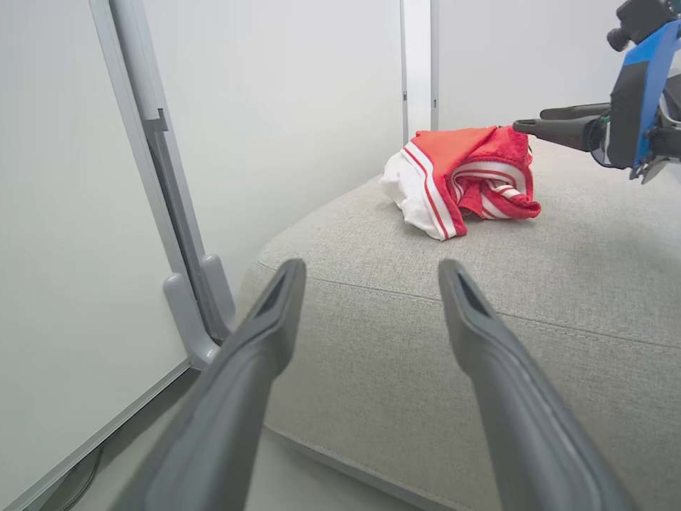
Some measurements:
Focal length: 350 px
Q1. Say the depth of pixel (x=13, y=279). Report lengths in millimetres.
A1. ~443 mm

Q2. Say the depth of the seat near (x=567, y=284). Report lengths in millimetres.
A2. ~259 mm

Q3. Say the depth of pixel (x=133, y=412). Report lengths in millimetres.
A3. ~602 mm

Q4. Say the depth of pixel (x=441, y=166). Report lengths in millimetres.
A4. ~349 mm

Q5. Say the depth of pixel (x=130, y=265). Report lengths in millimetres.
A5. ~565 mm

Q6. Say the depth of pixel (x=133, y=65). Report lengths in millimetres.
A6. ~528 mm

